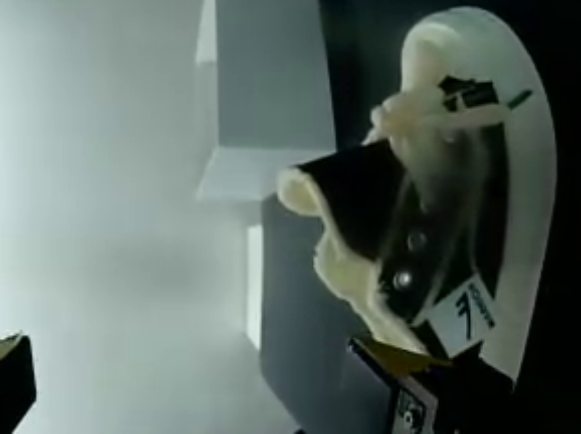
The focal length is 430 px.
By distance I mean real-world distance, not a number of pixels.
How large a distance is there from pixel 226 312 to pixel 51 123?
3.569 ft

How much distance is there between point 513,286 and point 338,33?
0.374 meters

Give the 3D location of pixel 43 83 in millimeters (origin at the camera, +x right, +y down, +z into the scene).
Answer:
(-1032, -576, 1522)

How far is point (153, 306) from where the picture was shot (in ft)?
5.386

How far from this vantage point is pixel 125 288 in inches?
63.37

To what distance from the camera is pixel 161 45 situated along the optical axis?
1664 millimetres

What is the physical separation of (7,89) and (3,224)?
0.599 meters

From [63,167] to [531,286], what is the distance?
1.724 metres

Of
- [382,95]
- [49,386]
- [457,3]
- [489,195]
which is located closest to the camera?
[489,195]

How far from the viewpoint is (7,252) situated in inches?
57.84

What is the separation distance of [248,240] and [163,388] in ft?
2.400

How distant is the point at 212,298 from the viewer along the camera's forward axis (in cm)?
171.5

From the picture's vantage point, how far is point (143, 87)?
1643 millimetres

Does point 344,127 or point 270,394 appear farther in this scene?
point 270,394

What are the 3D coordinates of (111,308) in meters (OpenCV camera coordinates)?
(-0.712, 0.382, 1.591)

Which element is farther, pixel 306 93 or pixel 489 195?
pixel 306 93

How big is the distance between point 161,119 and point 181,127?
9.1 centimetres

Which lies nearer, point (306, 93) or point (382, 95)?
point (382, 95)

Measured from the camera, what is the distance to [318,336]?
21.48 inches

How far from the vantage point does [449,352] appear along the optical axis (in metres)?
0.203

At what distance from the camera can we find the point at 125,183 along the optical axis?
1619mm

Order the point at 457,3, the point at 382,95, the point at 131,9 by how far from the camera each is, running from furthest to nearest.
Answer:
the point at 131,9 > the point at 382,95 > the point at 457,3

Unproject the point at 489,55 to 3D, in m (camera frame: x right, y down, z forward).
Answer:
(0.107, -0.079, 0.192)
